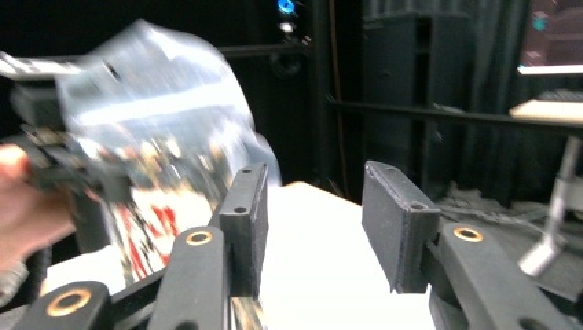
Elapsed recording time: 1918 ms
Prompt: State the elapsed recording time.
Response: 1918 ms

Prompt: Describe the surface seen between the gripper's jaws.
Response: A plain white tabletop

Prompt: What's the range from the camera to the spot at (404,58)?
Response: 1.50 m

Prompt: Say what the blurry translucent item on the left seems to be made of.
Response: It seems to be made of clear plastic.

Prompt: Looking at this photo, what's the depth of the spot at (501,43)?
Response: 1.74 m

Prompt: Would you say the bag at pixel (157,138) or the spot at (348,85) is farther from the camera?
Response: the spot at (348,85)

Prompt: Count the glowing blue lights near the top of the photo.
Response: One

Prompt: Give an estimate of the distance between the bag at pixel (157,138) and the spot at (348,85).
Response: 1.57 m

